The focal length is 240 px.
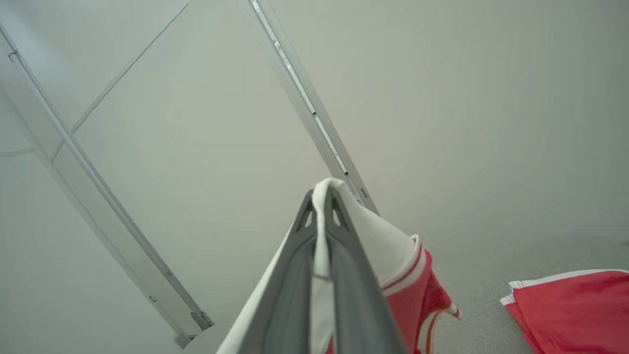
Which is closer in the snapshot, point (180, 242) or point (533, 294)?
point (533, 294)

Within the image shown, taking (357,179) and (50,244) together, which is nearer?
(357,179)

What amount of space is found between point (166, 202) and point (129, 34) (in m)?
0.608

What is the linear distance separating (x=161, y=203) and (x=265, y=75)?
2.264 ft

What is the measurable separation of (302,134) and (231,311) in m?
0.917

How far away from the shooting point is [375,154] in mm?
711

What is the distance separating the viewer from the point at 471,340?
33.8 cm

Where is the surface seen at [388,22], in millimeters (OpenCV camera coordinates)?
(187, -381, 592)

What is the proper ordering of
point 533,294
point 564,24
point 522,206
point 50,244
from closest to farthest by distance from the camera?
1. point 533,294
2. point 564,24
3. point 522,206
4. point 50,244

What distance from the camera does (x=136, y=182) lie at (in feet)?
3.213

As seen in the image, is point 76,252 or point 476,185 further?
point 76,252

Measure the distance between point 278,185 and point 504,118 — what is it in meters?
0.663

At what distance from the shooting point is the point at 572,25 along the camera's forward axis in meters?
0.488

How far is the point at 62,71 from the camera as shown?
0.876 meters

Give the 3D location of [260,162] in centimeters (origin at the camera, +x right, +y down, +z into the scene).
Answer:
(-17.4, -4.6, 80.8)

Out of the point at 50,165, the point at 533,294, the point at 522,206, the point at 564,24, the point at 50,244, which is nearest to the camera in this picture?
the point at 533,294

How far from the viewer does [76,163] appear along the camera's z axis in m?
1.010

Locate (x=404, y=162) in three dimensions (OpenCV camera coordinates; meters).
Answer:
(0.263, -0.040, 0.697)

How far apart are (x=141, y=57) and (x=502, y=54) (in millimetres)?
1039

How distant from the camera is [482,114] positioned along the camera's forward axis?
1.972 feet

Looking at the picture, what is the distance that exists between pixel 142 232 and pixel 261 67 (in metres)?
0.929

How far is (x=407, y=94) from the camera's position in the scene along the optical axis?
2.081ft

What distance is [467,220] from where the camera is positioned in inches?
27.69
